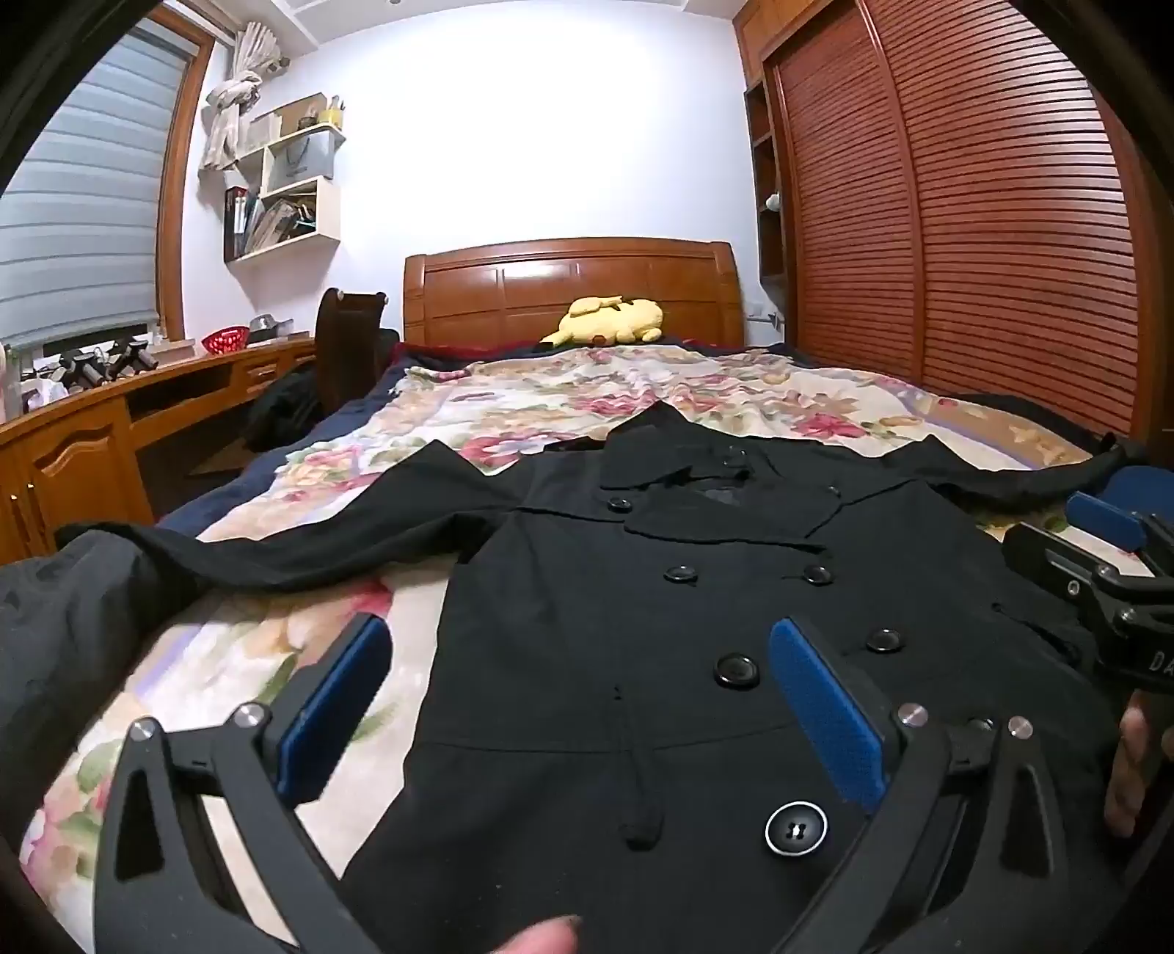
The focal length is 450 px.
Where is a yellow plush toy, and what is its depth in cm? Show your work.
Location: (613, 319)
Edge pixels: (560, 322), (662, 319)
Size in pixels = √((662 - 560)² + (322 - 319)²) = 102 px
Physical size ≈ 39.3 cm
Distance = focal length · physical size / size in pixels = 450 · 39.3 / 102 = 173.4 cm
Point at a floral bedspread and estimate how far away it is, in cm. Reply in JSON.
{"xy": [230, 650], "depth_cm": 23.2}
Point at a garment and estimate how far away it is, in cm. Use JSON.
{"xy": [580, 770], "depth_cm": 16.2}
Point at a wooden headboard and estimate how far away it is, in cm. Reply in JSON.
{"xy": [486, 296], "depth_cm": 175.5}
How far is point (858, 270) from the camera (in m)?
1.121
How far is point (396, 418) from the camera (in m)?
0.952
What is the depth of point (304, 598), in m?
0.290
